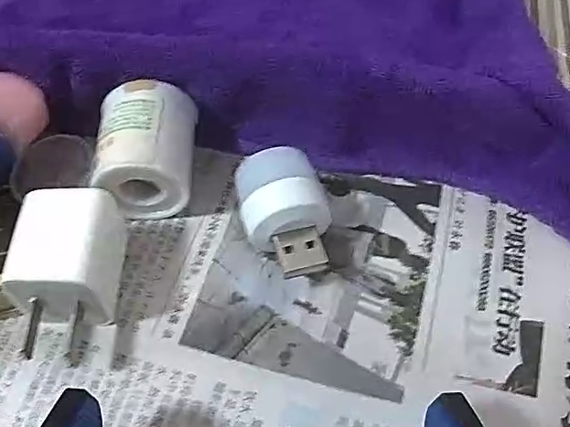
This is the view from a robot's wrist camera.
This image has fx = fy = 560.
If this photo were cut into a left photo and a right photo, which one, right or left, would the white plug charger mostly fit into?

left

When a scanner sweeps this picture from top to bottom, does it reach the white bottle located at column 144, row 147 earlier than the white plug charger?

yes

Pulling the white plug charger to centre it in the picture: is the leading edge its right or left side?

right

To pass between the USB light and the white bottle located at column 144, row 147 without going around either, which side of the white bottle located at column 144, row 147 should the fingers skim past, right or left?

right

To get the white bottle located at column 144, row 147 sliding away from the USB light, which side of it do I hit, left or right, camera view?

right

